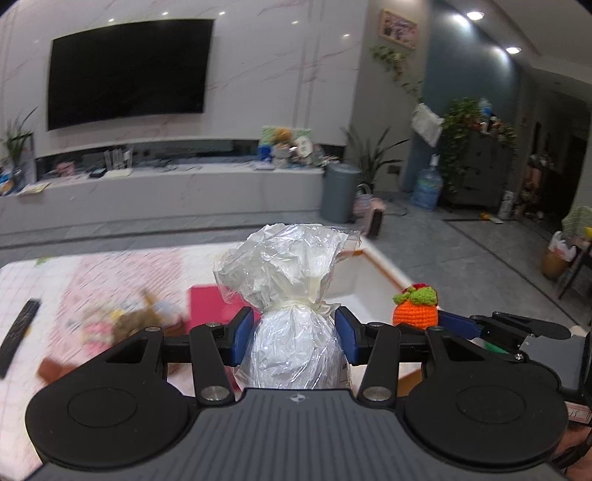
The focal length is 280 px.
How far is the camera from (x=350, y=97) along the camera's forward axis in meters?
1.958

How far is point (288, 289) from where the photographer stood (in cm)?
13.5

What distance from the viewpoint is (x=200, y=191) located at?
1685 millimetres

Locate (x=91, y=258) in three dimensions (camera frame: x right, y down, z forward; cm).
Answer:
(-52.9, 2.4, 56.3)

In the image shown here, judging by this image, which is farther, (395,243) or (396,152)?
(396,152)

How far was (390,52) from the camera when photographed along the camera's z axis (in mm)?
1839

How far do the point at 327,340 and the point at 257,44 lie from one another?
2.031 m

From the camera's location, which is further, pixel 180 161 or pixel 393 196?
pixel 393 196

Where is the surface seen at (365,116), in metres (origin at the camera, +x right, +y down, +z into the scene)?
(0.567, -1.109, 2.087)

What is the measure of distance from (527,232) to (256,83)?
141.59 inches

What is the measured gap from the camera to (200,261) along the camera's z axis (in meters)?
0.631

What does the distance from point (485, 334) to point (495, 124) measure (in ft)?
11.579

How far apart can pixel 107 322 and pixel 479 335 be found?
46.8cm

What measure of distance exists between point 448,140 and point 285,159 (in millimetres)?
1721

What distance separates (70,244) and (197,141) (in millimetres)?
1113

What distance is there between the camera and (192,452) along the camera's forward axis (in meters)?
0.042

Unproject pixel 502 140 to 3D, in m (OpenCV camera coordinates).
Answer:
(2.413, -1.281, 2.403)

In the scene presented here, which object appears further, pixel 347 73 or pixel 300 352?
pixel 347 73

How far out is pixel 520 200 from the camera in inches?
133.82

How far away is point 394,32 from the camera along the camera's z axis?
1.742m

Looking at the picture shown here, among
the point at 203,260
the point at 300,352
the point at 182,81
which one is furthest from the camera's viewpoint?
the point at 182,81

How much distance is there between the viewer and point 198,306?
1.130 feet

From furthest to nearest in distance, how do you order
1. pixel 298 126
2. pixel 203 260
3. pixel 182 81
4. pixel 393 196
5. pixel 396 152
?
pixel 393 196 > pixel 396 152 > pixel 298 126 > pixel 182 81 > pixel 203 260
